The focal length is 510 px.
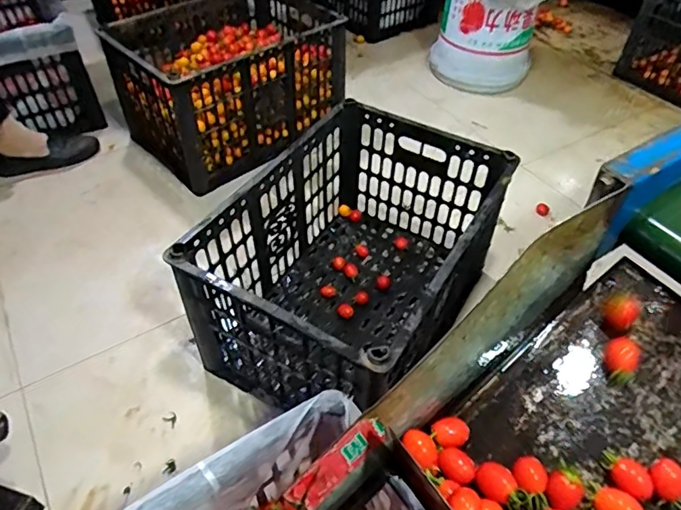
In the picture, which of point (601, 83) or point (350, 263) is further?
point (601, 83)

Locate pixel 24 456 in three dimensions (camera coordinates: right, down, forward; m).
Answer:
(-0.497, 0.317, 0.802)

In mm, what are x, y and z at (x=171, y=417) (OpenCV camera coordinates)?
(-276, 266, 829)

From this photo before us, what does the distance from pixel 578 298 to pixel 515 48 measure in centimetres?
122.4

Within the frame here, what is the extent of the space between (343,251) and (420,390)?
69.4 centimetres

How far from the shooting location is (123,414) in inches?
33.12

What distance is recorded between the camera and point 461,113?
147.1cm

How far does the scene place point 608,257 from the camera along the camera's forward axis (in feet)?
1.491

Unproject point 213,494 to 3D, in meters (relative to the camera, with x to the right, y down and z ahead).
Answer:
(-0.127, 0.240, 0.507)

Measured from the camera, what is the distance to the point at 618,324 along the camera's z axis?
40.3cm

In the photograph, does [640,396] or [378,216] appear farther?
[378,216]

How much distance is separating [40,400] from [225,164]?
621mm

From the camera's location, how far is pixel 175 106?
1082mm

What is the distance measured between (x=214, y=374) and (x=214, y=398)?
0.050 metres

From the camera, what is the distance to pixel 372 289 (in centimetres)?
96.6

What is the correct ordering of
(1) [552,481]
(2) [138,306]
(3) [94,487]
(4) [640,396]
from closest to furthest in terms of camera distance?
(1) [552,481] < (4) [640,396] < (3) [94,487] < (2) [138,306]

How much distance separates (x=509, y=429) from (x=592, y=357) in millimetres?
92

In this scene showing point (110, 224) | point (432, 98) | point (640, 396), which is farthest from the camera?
point (432, 98)

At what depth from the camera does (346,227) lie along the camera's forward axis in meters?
1.088

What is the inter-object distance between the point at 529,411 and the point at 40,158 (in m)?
1.286

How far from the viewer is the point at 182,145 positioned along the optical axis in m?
1.178

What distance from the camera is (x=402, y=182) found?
3.289 feet

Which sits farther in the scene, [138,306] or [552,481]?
[138,306]
